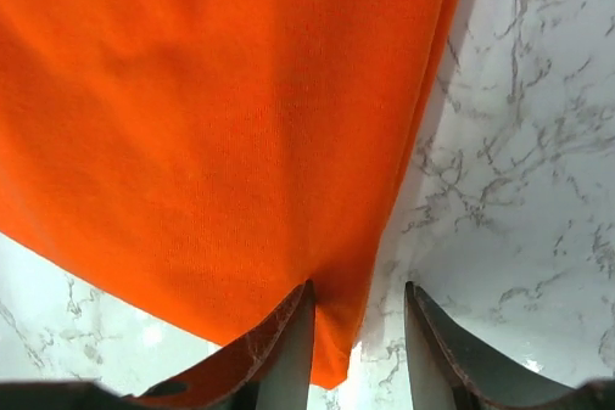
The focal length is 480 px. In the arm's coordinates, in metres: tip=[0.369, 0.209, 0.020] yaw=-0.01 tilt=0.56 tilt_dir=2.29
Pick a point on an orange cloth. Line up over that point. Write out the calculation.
Orange cloth: pixel (200, 107)
Going straight down, the gripper lands at: (358, 297)
Offset right in the image ≈ -0.047 m
Offset up in the image ≈ 0.057 m
Image right, in the arm's axes = (cos(yaw), sin(yaw)) = (cos(-0.01), sin(-0.01)) = (1.000, -0.010)
Image up, in the arm's axes = (-sin(yaw), cos(yaw)) = (0.010, 1.000)
Move = offset right · image right + offset up · image up = -0.047 · (1.000, -0.010) + 0.057 · (0.010, 1.000) = (-0.046, 0.057) m
Target = tip + move = (0.369, 0.209) + (-0.046, 0.057) = (0.323, 0.266) m
Distance to move = √((-0.046)² + 0.057²) = 0.073 m
Lined up before the move (within 0.02 m)? 0.073 ≥ 0.02, so no
